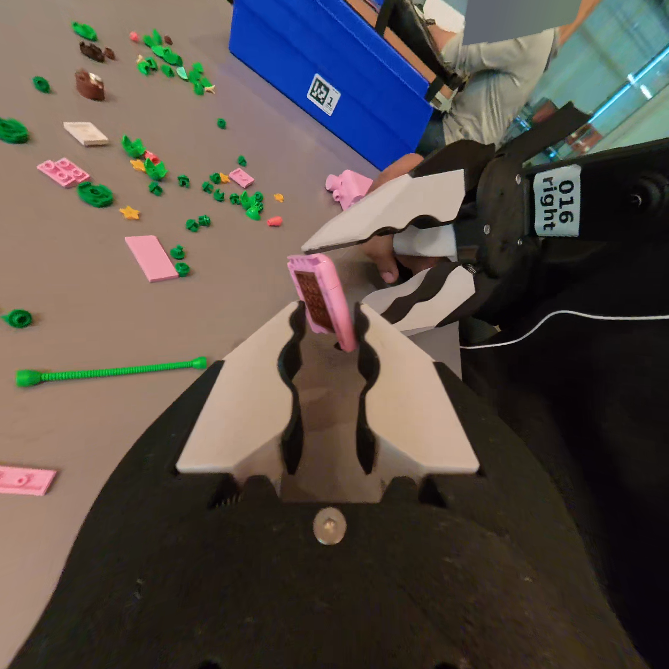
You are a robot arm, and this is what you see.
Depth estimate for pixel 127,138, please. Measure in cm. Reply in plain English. The distance from the camera to pixel 127,138 is 19.6 cm.
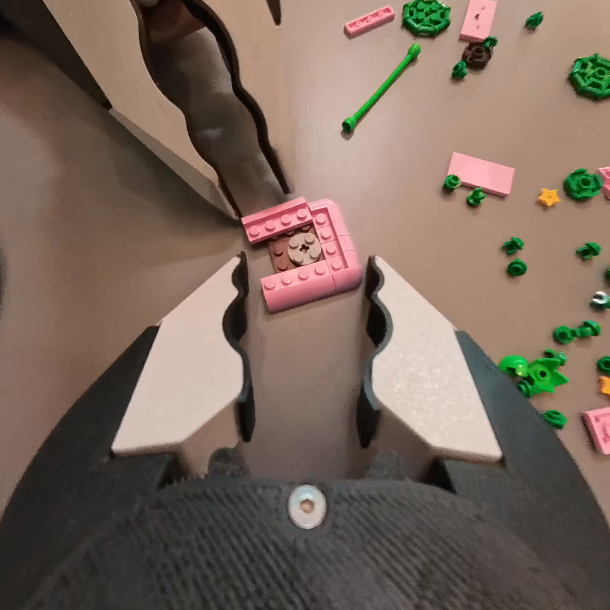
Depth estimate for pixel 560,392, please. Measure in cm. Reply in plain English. The distance from the camera to pixel 560,392 is 14.0 cm.
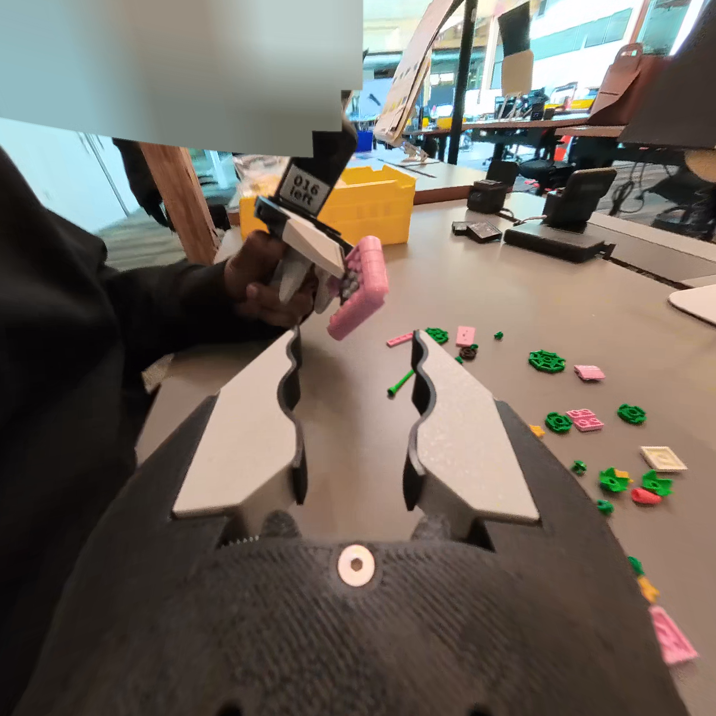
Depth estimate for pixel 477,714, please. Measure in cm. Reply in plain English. The distance from the camera to pixel 477,714 is 3.8 cm.
